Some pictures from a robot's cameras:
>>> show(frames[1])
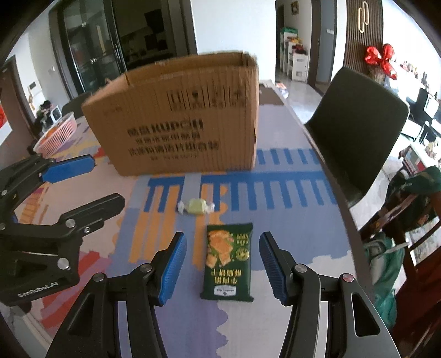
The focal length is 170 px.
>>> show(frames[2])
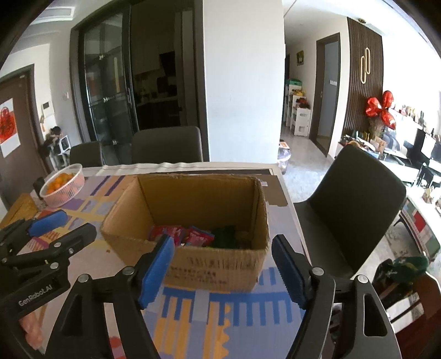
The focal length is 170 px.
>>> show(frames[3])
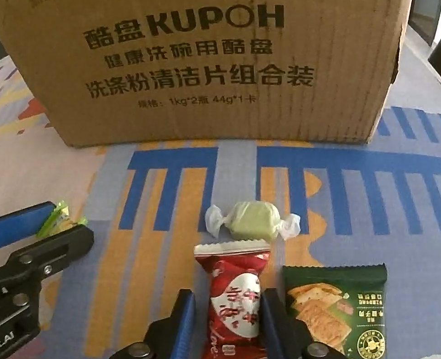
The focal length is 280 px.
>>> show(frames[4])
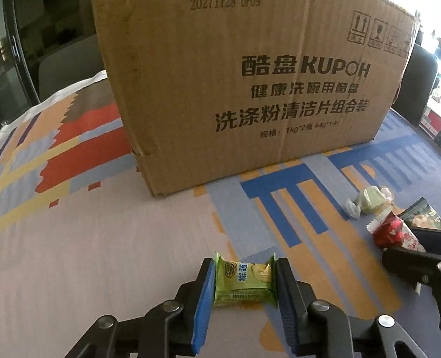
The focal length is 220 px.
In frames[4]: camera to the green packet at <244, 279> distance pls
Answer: 107 millimeters
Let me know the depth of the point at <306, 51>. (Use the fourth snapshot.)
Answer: 108 millimeters
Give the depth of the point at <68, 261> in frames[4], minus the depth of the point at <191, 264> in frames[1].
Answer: -42 millimeters
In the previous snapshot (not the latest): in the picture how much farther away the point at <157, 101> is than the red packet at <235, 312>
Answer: 65 millimeters
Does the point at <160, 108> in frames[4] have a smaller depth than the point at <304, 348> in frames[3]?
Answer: no
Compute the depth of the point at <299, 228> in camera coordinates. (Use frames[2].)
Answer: 378 millimeters
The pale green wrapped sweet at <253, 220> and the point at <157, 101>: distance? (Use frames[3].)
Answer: 92 millimeters
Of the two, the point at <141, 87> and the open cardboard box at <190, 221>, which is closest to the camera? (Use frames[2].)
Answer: the open cardboard box at <190, 221>
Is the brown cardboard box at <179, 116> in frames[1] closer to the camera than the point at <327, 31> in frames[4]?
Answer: no
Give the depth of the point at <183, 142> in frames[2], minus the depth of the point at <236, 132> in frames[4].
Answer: 602 millimeters
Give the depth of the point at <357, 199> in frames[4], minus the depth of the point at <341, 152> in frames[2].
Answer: -431 millimeters
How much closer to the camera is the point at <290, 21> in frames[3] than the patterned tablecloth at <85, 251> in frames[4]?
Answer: 24 millimeters
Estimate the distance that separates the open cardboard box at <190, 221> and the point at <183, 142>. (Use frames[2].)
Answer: 487 millimeters
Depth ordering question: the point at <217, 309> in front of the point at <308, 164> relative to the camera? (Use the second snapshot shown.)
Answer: yes
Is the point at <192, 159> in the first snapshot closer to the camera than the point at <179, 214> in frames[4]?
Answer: no
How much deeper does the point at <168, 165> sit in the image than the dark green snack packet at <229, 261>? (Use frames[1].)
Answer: 81 millimeters
